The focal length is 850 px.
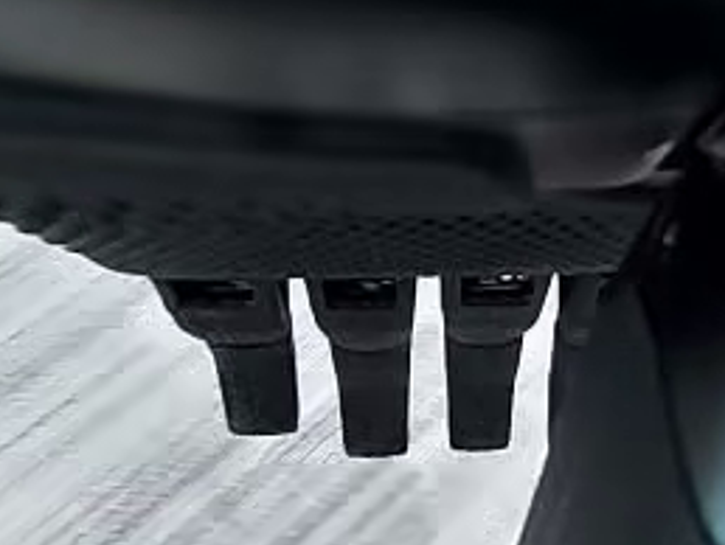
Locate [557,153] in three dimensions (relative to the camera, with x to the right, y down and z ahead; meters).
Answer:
(0.015, -0.009, 0.063)

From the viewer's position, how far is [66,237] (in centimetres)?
8.7

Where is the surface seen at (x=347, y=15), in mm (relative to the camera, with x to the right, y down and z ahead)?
(-1, -16, 55)

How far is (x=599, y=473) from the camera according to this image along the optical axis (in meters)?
0.06

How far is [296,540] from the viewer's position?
695 mm

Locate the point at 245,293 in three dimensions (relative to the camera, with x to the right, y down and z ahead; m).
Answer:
(-0.016, 0.003, 0.124)

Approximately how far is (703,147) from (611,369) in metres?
0.02

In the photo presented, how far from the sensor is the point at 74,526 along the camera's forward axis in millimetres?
693

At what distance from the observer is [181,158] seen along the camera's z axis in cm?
6.6

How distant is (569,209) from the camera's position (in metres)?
0.08

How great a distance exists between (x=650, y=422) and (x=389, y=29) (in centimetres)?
3.1

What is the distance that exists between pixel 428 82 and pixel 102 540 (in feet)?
2.30

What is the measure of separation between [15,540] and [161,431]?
13.4 cm

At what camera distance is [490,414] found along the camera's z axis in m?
0.18

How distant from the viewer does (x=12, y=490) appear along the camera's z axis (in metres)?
0.70

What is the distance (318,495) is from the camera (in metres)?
0.71
